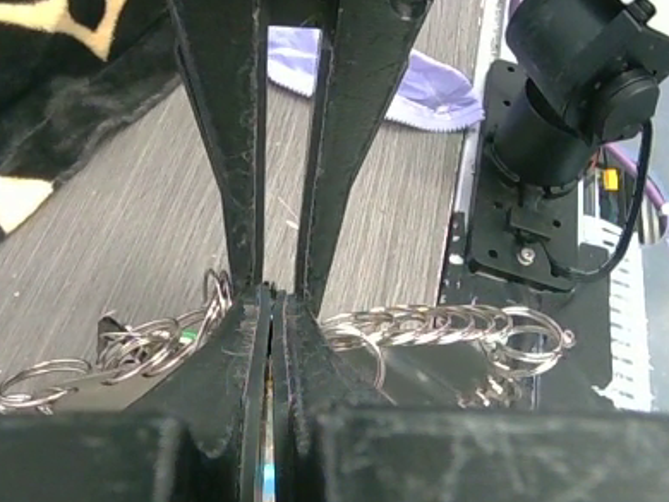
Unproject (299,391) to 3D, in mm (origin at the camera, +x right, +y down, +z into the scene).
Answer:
(-5, 18, 88)

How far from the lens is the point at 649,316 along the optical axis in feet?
1.435

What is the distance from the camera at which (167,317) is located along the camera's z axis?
36.4 centimetres

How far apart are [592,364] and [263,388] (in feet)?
1.165

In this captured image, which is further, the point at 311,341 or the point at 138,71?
the point at 138,71

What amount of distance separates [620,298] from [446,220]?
118 mm

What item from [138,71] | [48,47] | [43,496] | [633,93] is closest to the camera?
[43,496]

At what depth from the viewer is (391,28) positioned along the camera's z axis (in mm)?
122

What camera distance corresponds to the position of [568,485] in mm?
34

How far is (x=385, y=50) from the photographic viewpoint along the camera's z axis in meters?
0.125

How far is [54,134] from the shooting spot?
399mm

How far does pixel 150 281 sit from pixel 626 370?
0.282m

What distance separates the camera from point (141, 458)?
0.109 ft

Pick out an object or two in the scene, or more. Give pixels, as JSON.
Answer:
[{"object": "keyring", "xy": [431, 322]}]

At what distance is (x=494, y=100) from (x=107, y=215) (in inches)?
11.53

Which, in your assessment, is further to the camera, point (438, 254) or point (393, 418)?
point (438, 254)

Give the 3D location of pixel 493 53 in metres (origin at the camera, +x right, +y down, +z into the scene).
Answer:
(0.128, -0.161, 0.552)

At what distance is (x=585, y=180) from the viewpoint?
49.3cm
